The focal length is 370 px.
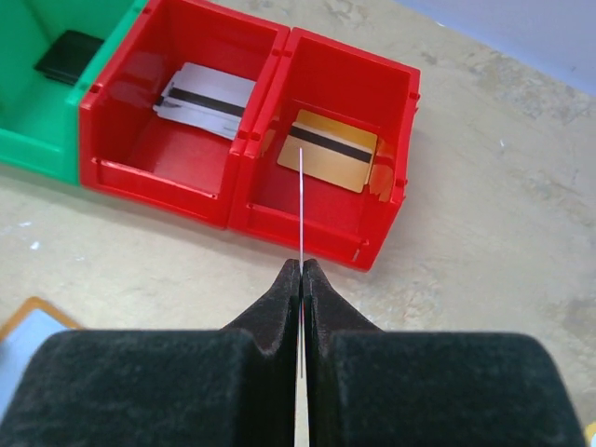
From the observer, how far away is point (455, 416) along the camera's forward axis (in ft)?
0.097

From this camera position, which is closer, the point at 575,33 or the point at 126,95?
the point at 126,95

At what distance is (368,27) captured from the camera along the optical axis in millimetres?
445

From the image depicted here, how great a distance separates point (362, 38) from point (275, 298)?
424 mm

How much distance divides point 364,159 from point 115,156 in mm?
226

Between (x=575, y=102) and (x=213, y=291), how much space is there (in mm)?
485

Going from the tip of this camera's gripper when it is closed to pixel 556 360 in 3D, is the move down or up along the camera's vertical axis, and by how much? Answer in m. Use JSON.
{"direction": "down", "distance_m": 0.102}

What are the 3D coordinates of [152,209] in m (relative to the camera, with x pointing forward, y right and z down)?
(0.318, -0.133, -0.017)

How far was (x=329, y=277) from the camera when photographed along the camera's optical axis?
31.9 cm

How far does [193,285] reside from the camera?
0.982ft

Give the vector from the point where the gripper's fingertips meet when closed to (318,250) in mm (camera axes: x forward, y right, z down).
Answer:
(146, 13, 2)

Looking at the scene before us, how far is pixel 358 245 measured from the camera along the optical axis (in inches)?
11.22

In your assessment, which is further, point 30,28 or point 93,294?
point 30,28

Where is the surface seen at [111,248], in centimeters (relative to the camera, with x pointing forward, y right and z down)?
(30.0, -15.9, 1.6)

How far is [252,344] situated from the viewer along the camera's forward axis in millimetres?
40

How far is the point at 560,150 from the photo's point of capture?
0.417m

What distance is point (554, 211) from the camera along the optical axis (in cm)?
38.3

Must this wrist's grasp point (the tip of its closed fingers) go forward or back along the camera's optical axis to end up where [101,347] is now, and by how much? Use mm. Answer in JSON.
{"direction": "back", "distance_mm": 116}

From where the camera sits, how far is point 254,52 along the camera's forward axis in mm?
342

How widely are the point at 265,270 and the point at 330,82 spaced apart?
18.7cm

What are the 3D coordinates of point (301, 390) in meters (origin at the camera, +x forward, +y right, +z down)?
(0.086, -0.001, 0.038)

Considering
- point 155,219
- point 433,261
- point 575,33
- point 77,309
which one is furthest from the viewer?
point 575,33

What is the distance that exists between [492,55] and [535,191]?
0.637 ft

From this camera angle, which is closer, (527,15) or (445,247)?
(445,247)

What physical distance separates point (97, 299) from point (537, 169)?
0.453 meters

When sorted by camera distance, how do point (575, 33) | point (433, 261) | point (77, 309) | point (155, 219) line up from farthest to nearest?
1. point (575, 33)
2. point (433, 261)
3. point (155, 219)
4. point (77, 309)

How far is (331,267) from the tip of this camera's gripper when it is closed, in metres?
0.176
